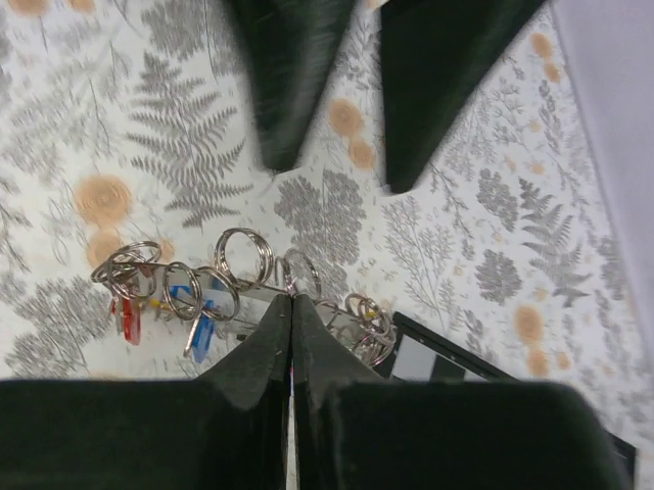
How far apart, point to point, are pixel x=75, y=211 and pixel x=635, y=292?
A. 5.731 metres
B. 2.748 metres
C. 0.632 metres
D. 1.318 metres
=> C. 0.632 metres
what depth is pixel x=635, y=292 at
A. 0.384 metres
B. 0.575 metres
C. 0.172 metres
D. 0.257 metres
=> B. 0.575 metres
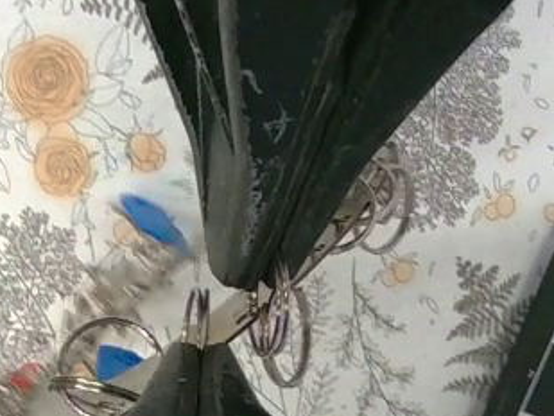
How far apart, point to point, are pixel x=499, y=280 and pixel x=189, y=248?
A. 0.096 metres
B. 0.154 metres
=> B. 0.154 metres
what depth is pixel x=187, y=94 at
A. 0.094 metres
B. 0.156 metres
C. 0.425 metres
D. 0.257 metres
=> B. 0.156 metres
